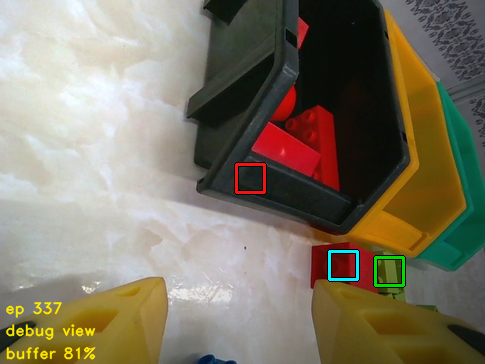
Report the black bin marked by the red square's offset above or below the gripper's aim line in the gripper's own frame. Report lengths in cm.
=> Roughly 1.0 cm up.
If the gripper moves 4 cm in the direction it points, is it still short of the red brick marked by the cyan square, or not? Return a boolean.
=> true
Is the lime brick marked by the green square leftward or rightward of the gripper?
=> Going by the photo, right.
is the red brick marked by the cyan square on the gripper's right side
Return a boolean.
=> true
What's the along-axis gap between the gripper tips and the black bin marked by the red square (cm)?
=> The black bin marked by the red square is 6.5 cm ahead.
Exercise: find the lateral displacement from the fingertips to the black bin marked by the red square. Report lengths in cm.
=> 0.5 cm right.
